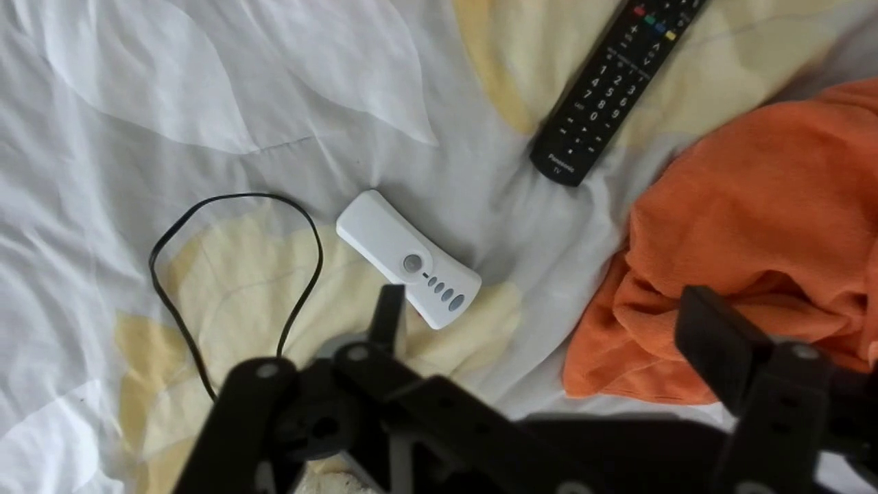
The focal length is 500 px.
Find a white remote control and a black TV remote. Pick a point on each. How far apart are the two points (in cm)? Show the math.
White remote control: pixel (416, 265), depth: about 41.3 cm
Black TV remote: pixel (650, 22), depth: about 37.8 cm
Difference across the image: about 25.5 cm
Depth difference = 41.3 - 37.8 = 3.5 cm
Total distance = sqrt(difference across the image^2 + depth difference^2) = sqrt(25.5^2 + 3.5^2) = 25.7 cm
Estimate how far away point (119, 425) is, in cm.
46.1
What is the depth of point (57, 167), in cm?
38.3
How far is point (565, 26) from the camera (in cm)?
38.0
